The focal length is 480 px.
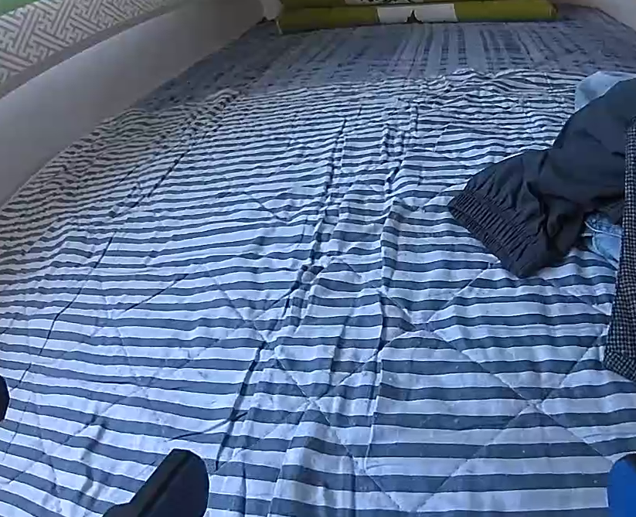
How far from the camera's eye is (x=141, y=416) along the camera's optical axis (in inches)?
12.84

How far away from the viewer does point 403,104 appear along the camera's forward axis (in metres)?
0.695

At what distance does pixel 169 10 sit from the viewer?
4.017 ft

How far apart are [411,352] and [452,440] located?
76mm

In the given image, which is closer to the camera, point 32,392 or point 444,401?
point 444,401

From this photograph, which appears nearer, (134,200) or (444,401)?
(444,401)

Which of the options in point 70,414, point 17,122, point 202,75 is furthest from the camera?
point 202,75

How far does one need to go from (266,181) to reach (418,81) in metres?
0.385

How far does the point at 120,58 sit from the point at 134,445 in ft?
3.518

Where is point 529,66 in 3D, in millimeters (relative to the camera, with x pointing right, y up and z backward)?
(407, 404, -840)

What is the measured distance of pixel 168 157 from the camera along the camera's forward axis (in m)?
0.731

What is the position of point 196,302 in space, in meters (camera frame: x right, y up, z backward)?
(-0.111, -0.038, -0.422)

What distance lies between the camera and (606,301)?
31.3 cm

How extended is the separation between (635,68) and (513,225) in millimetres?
769

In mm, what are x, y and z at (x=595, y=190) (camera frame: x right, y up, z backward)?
(220, 61, -335)

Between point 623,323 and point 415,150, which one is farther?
point 415,150

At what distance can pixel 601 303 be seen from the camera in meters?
0.314

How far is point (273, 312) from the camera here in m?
0.387

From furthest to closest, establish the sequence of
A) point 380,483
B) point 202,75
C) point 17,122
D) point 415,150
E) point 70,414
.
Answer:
point 202,75 → point 17,122 → point 415,150 → point 70,414 → point 380,483

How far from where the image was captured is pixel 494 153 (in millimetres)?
517

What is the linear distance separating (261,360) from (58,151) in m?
0.866

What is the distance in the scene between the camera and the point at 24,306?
0.498 m

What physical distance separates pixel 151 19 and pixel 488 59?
0.896 m
